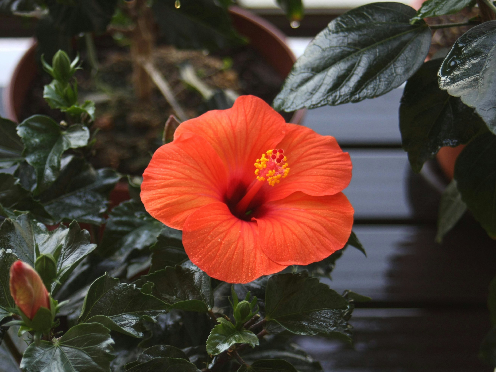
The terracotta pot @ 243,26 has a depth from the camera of 66.4 centimetres.
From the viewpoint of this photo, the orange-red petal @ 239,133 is 36.7 centimetres away.
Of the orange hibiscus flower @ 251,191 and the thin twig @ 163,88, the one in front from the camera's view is the orange hibiscus flower.
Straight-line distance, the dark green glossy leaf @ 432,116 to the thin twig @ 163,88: 26.6 centimetres.
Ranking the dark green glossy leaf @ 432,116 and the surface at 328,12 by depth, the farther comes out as the surface at 328,12.
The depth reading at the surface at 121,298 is 33.4 centimetres.
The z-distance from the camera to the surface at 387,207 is 59.1 centimetres.
